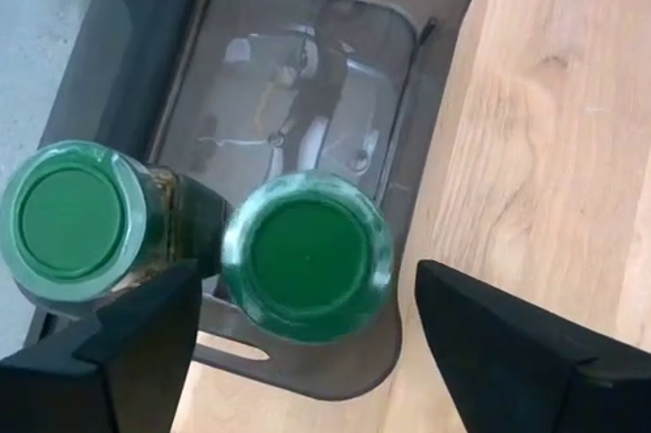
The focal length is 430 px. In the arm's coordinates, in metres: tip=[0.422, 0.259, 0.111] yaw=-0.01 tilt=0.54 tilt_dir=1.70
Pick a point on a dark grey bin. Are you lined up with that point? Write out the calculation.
Dark grey bin: pixel (375, 49)
Going straight down, the gripper lands at: (311, 283)
Gap right in the image ~ 0.038 m
Gap up in the image ~ 0.126 m
Image right, in the arm's axes = (cos(yaw), sin(yaw)) = (cos(-0.01), sin(-0.01)) = (1.000, -0.010)
Image up, in the arm's axes = (-sin(yaw), cos(yaw)) = (0.010, 1.000)
Move = gap right * image right + gap up * image up = 0.038 * (1.000, -0.010) + 0.126 * (0.010, 1.000) = (0.039, 0.126) m
Goal = tip + move = (0.422, 0.259) + (0.039, 0.126) = (0.461, 0.385) m
Distance to move = sqrt(0.039**2 + 0.126**2) = 0.132 m
Lined up (within 0.02 m)? 0.132 >= 0.02, so no
